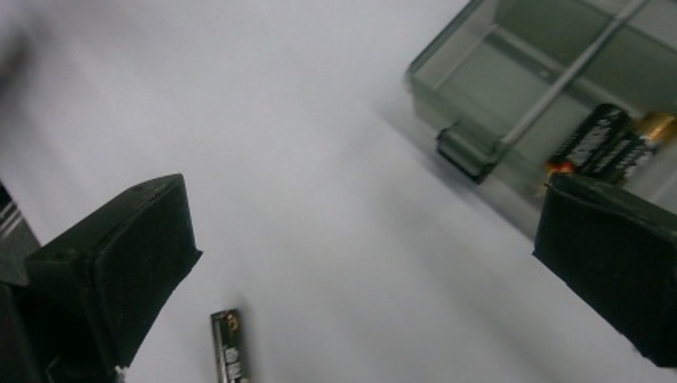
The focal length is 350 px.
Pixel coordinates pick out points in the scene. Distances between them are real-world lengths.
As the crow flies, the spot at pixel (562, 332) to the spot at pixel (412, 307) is 0.064 meters.
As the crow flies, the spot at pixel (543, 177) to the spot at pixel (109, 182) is 0.239 meters.
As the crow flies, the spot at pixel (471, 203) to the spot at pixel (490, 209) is 0.009 meters.
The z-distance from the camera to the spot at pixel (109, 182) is 0.219 meters.
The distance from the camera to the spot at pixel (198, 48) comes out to 0.223 meters.
